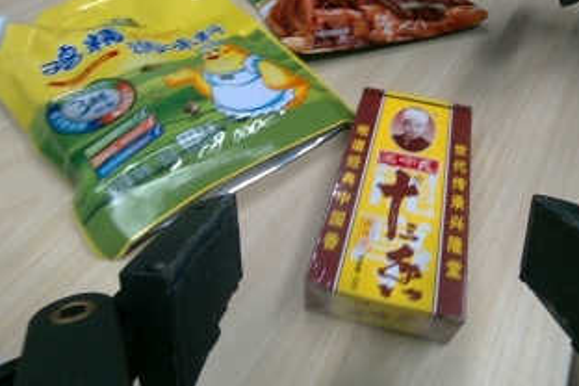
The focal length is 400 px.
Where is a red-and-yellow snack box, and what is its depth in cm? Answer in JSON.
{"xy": [386, 273], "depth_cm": 14.8}
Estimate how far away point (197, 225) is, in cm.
7.9
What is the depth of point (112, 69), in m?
0.213
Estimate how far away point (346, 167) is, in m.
0.178
